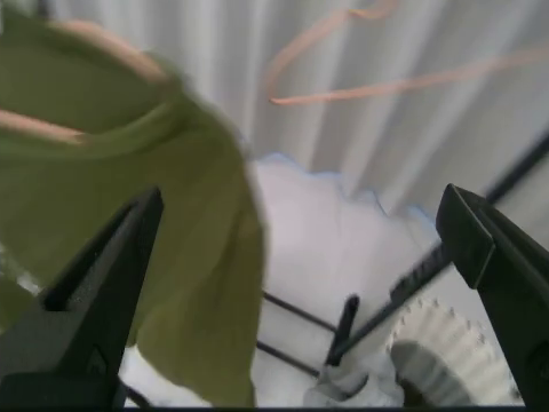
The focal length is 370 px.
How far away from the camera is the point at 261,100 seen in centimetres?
124.0

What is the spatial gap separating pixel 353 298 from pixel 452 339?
0.40 m

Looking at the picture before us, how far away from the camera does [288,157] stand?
4.752 ft

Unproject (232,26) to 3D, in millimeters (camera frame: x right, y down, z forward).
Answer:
(-128, -550, 1125)

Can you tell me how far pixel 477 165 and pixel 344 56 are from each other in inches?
20.29

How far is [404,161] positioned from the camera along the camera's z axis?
118.8 centimetres

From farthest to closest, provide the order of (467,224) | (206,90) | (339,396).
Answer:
(206,90), (339,396), (467,224)

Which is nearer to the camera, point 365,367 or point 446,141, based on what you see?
point 365,367

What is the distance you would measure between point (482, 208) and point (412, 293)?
20.51 inches

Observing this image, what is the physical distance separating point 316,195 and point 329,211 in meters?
0.08

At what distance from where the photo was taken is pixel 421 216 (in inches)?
53.36

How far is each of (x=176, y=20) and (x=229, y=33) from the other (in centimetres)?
19.4

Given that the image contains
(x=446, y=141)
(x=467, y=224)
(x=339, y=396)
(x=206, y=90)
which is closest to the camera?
(x=467, y=224)

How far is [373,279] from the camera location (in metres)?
1.19

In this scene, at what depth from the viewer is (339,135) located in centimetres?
125.2

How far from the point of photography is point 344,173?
1.35m

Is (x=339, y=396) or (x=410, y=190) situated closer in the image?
(x=339, y=396)

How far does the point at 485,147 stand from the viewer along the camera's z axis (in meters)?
1.05

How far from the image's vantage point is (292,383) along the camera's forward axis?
3.268 feet

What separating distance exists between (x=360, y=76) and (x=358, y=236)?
0.53 metres

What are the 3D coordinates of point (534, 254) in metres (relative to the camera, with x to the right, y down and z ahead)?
(0.096, 0.018, 0.135)

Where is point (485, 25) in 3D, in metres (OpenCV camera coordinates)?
(0.472, -0.403, 0.816)
